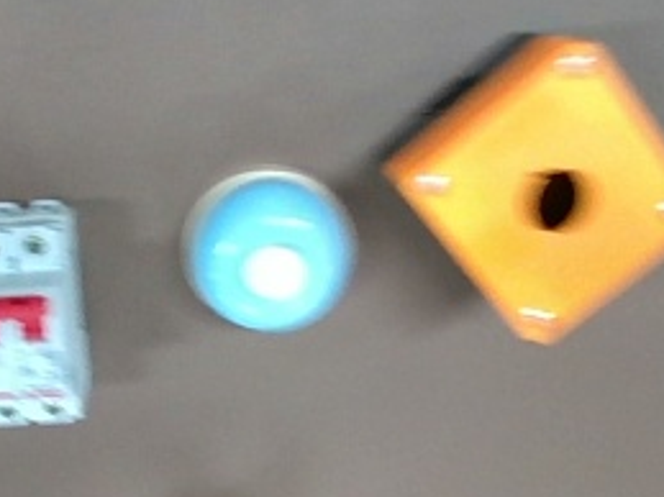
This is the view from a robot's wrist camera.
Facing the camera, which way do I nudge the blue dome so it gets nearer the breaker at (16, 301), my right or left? Right.
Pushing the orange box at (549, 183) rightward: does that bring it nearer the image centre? No.
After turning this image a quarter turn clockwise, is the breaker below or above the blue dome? Above.
